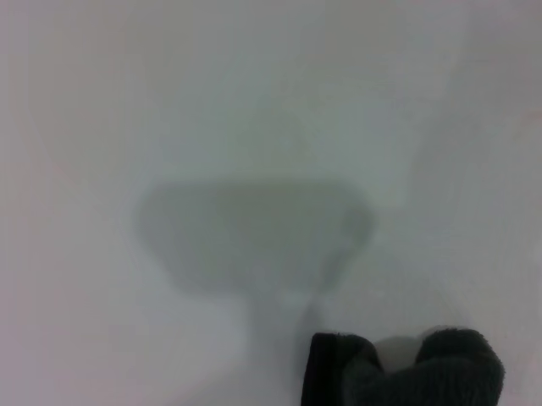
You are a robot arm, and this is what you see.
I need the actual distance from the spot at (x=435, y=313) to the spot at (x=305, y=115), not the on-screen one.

10.7 centimetres

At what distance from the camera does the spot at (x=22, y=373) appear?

23.1 centimetres

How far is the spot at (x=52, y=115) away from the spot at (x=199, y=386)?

14.9 centimetres

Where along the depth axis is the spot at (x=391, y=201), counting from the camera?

23.5 centimetres

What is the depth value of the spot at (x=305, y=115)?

24.7 centimetres

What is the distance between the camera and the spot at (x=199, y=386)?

22.4 centimetres

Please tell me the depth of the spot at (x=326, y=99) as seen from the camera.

24.8 centimetres

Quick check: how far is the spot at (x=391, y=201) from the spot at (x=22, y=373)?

18.2 centimetres

